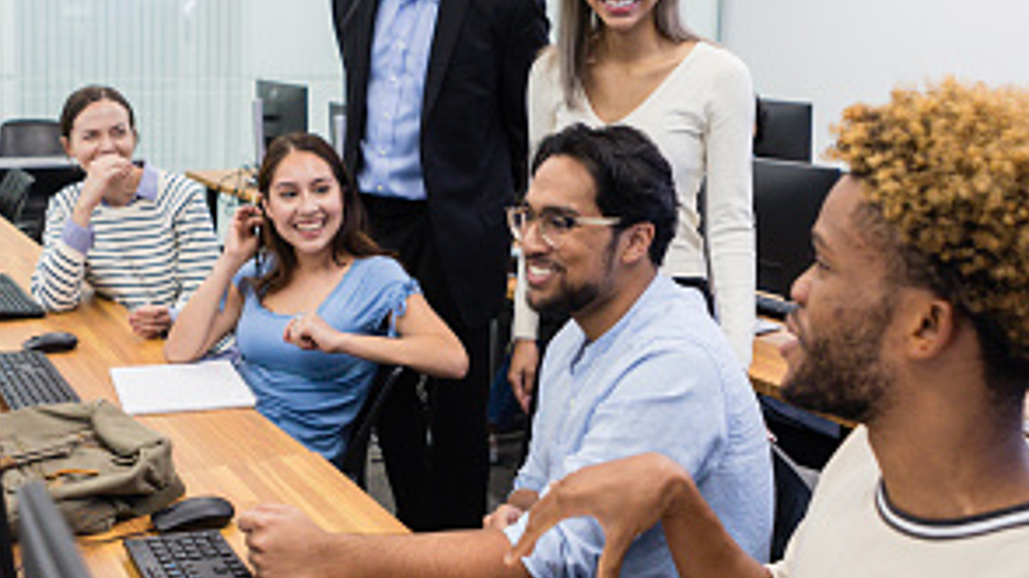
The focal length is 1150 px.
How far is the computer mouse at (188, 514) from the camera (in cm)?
153.2
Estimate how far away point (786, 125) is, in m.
5.145
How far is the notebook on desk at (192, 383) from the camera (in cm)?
215.0
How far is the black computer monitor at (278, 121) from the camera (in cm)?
473.4
